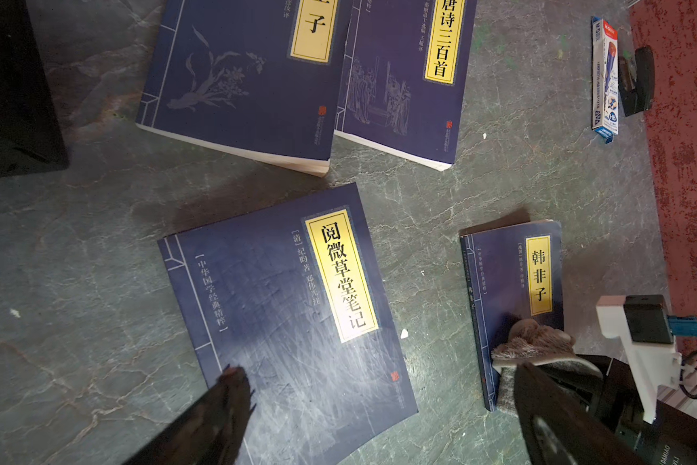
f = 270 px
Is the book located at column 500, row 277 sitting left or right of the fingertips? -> Right
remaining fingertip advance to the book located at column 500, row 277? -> 19.4 centimetres
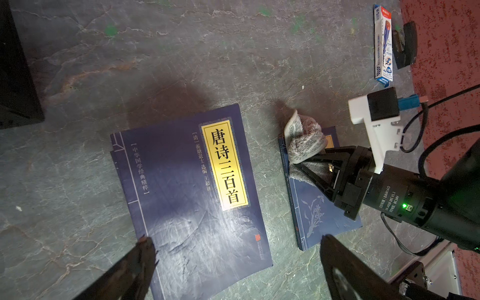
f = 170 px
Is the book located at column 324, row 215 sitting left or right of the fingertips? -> Right
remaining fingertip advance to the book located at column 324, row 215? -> 16.0 centimetres
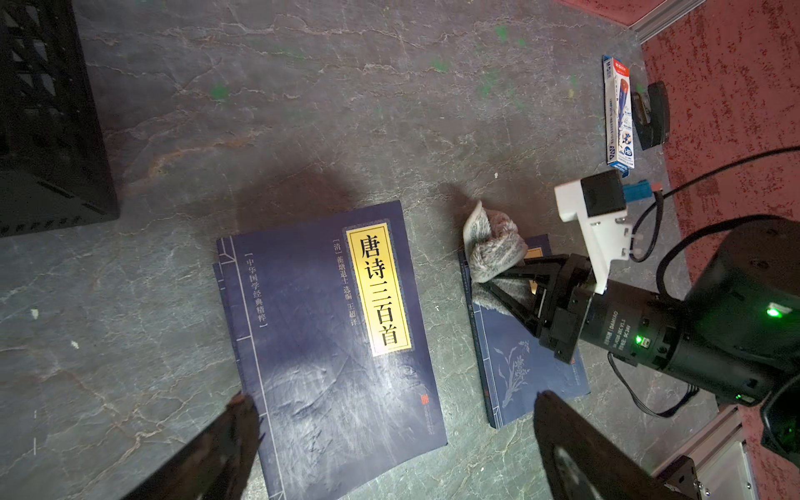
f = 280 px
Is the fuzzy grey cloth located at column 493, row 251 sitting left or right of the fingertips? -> Right
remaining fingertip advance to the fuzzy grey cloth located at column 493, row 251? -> 18.4 centimetres
